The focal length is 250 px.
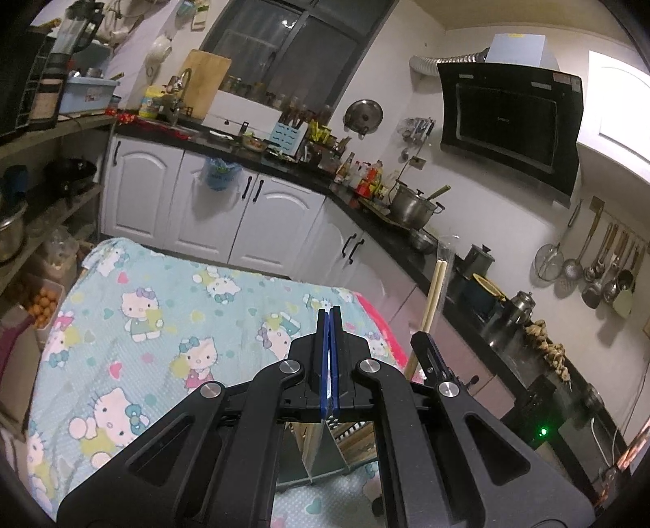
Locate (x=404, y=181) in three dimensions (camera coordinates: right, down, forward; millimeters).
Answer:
(569, -548, 1665)

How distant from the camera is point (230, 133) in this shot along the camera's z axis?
147.1cm

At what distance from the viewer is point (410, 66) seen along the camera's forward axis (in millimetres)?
1557

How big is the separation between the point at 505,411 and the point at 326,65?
2202 millimetres

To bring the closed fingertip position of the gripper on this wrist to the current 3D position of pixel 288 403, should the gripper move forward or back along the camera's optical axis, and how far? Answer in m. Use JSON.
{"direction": "back", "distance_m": 0.064}

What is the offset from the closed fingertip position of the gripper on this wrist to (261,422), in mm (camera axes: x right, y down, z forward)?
(-16, 9, -76)

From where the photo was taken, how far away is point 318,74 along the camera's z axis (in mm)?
1530

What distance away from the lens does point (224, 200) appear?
3.965ft

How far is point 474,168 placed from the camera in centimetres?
118.9

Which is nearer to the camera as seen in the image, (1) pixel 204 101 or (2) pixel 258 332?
(2) pixel 258 332

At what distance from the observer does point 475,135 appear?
3.467 feet

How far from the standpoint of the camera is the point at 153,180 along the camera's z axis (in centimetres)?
99.7

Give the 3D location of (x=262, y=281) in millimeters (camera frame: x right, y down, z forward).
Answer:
(-161, 58, 629)

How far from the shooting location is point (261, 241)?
1420 mm

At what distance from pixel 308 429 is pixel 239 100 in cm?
180.6

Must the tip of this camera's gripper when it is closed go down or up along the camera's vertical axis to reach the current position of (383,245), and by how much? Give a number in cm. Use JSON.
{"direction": "up", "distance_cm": 8.3}

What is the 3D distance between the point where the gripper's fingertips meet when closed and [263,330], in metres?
0.388

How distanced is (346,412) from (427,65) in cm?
219.5

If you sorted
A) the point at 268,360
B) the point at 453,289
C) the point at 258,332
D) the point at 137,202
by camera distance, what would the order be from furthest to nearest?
the point at 137,202
the point at 453,289
the point at 258,332
the point at 268,360

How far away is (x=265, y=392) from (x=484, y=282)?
0.862 m

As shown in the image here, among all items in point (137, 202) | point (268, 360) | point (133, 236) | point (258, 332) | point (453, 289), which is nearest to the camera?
point (268, 360)

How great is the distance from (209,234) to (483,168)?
1579mm

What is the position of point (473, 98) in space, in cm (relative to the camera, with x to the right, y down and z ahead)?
(78.8, -84.8, 94.7)

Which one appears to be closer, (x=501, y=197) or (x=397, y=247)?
(x=397, y=247)

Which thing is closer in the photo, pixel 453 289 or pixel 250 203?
pixel 453 289

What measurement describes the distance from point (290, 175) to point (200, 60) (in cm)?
106.7

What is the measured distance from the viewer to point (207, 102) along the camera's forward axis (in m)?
1.285
